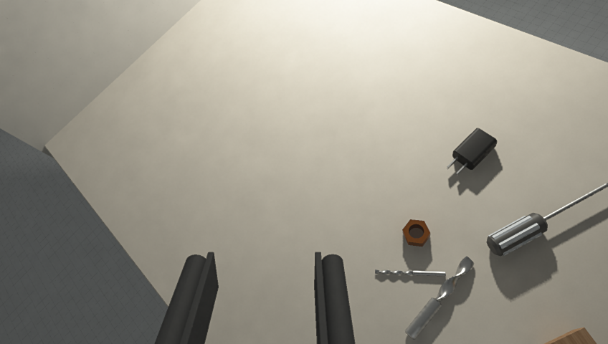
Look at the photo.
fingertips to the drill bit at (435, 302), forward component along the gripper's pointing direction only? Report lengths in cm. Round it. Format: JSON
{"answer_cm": 17}
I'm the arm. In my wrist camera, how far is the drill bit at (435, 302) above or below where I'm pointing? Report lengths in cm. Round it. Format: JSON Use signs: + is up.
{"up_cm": -20}
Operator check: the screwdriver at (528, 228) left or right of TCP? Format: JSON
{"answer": "right"}
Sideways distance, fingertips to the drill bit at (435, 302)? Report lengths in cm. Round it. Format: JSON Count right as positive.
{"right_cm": 15}
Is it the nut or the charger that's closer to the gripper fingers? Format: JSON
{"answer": "nut"}
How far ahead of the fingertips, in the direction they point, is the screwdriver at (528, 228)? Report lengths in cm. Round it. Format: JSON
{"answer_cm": 20}
